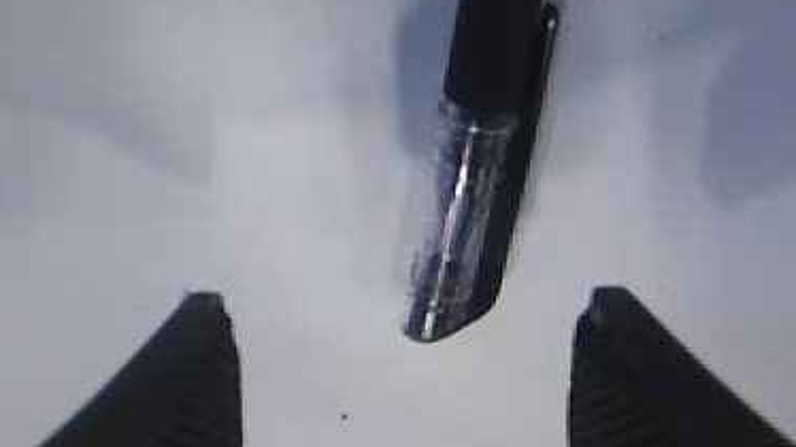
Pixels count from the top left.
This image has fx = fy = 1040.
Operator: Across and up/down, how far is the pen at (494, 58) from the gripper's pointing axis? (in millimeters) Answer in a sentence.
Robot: The sideways and vertical offset from the gripper's axis to the pen at (494, 58) is 13 millimeters right and 24 millimeters up.
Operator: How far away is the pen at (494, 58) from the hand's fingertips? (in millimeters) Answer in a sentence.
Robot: Measured from the fingertips, the pen at (494, 58) is 35 millimeters away.
